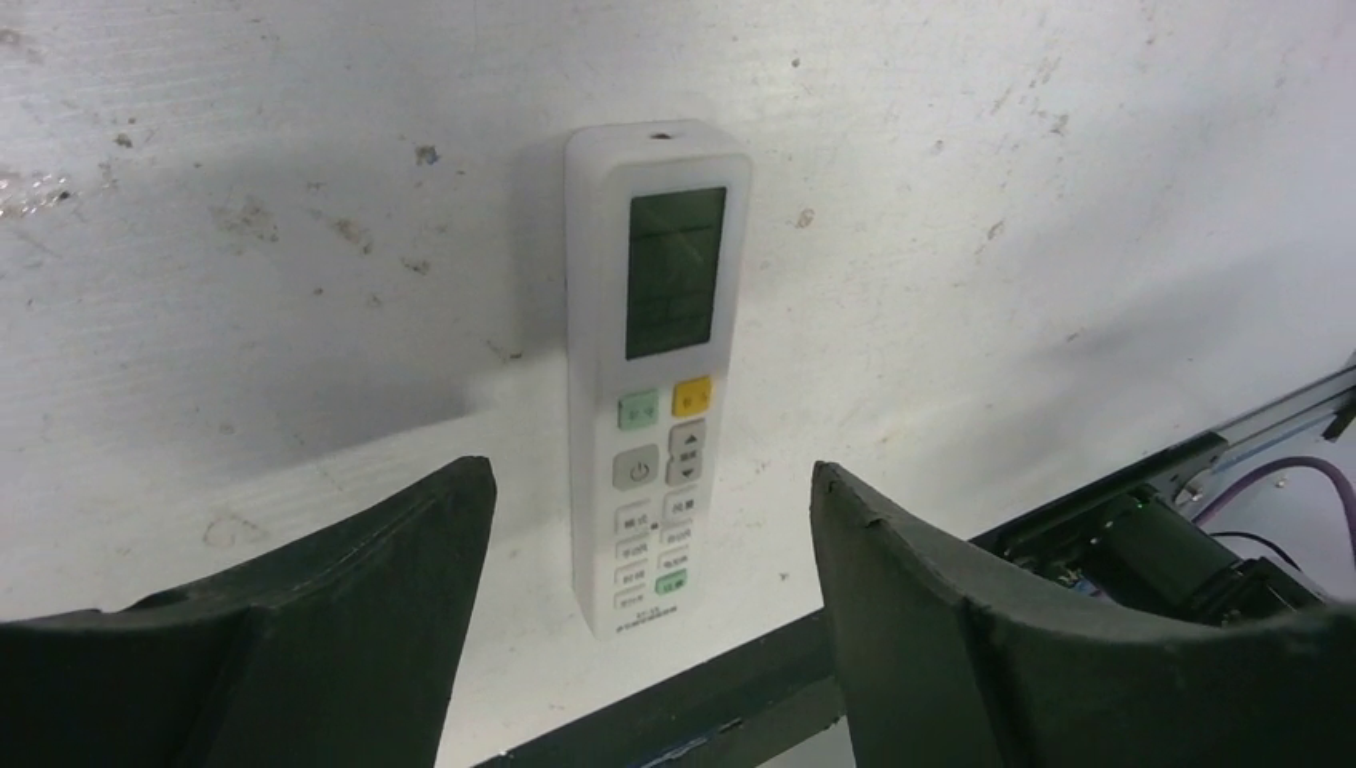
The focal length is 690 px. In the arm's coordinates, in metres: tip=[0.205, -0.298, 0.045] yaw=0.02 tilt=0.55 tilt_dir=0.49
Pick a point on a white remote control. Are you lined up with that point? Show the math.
White remote control: at (656, 175)
Going straight down, the gripper lands at: (618, 426)
Offset right in the image: about 0.012 m
Offset up in the image: about 0.057 m
Image right, in the arm's axes = (cos(yaw), sin(yaw)) = (cos(0.02), sin(0.02)) = (1.000, 0.020)
Image up, in the arm's axes = (-sin(yaw), cos(yaw)) = (-0.020, 1.000)
Move = offset right * image right + offset up * image up = 0.012 * (1.000, 0.020) + 0.057 * (-0.020, 1.000) = (0.011, 0.057) m
Goal = tip + move = (0.205, -0.298) + (0.011, 0.057) = (0.216, -0.241) m
Length of the move = sqrt(0.011^2 + 0.057^2) = 0.058 m
Lined up (within 0.02 m)? 0.058 >= 0.02, so no
